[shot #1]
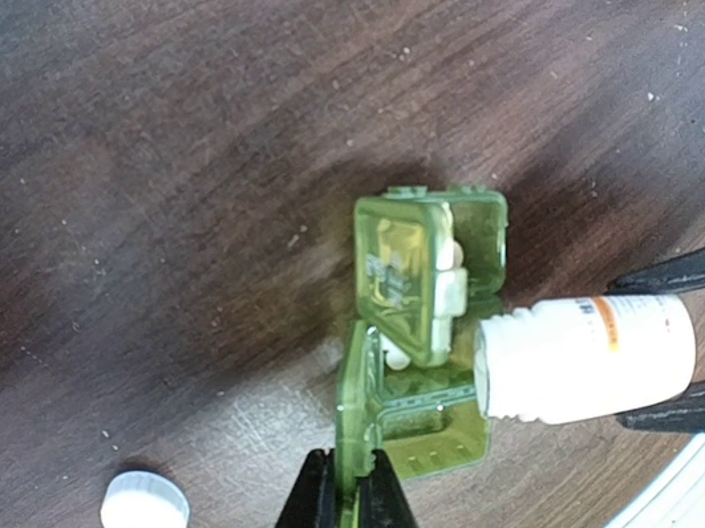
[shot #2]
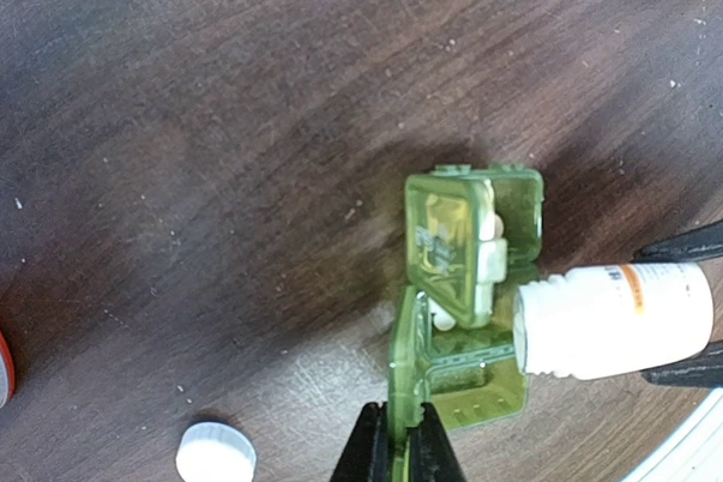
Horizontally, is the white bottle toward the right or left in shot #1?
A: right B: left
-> A
